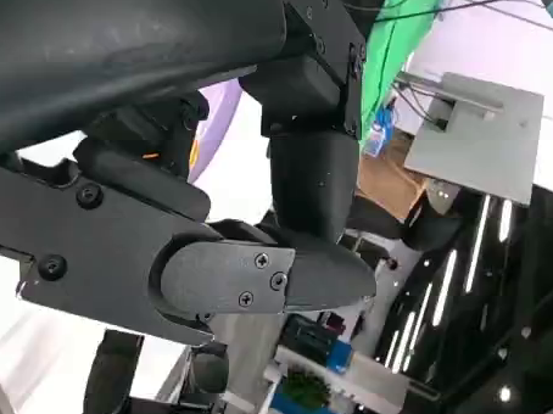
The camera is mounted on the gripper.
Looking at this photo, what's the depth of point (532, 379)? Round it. 386 centimetres
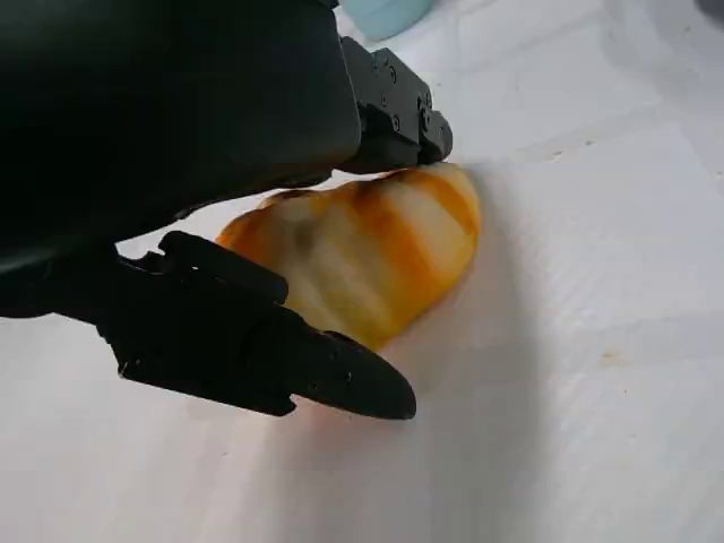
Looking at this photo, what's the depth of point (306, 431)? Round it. 15 centimetres
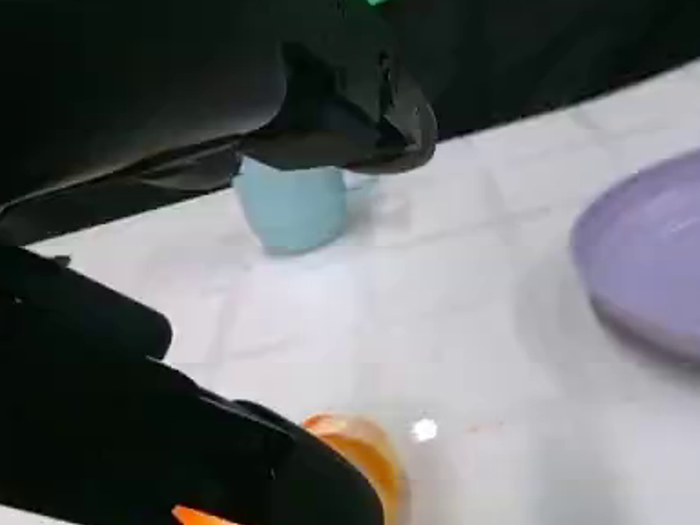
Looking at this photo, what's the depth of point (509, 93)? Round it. 82 centimetres
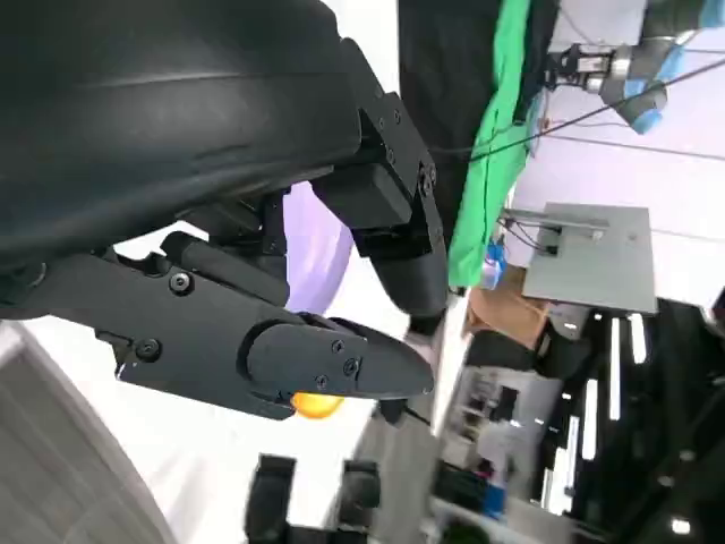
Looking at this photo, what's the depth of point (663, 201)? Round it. 202 centimetres
